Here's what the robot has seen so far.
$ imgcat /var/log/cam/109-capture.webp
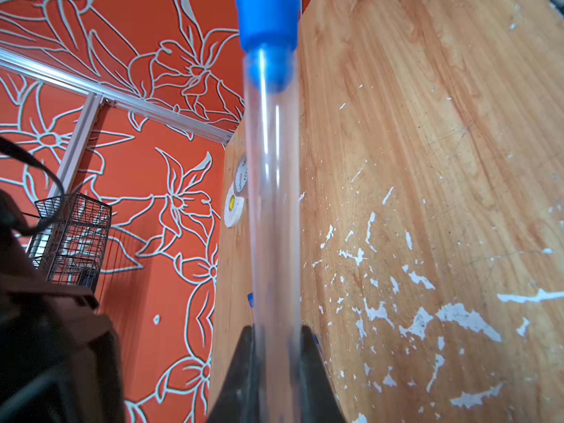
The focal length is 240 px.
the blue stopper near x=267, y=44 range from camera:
2.2 inches
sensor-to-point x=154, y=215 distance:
26.8 inches
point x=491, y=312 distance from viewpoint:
6.1 inches
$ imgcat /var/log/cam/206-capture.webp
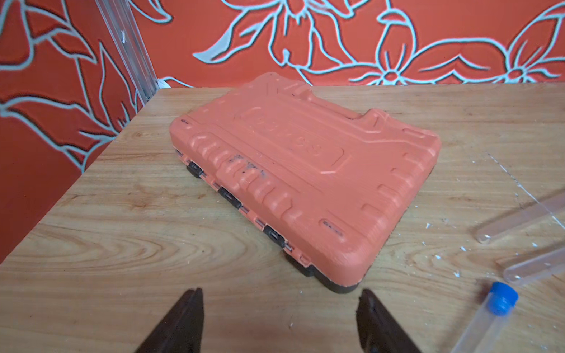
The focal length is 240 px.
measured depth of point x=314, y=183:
8.4 inches
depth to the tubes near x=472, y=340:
7.1 inches
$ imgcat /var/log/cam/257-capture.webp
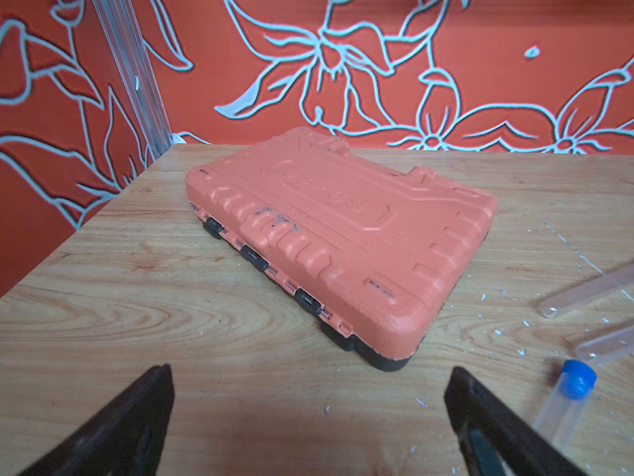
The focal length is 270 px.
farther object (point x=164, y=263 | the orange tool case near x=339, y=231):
point x=164, y=263
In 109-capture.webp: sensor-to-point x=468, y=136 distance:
7.2 inches
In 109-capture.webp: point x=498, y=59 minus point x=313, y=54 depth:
-9.5 inches
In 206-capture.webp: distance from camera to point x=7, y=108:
11.0 inches
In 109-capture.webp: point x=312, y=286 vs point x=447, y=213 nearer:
point x=447, y=213
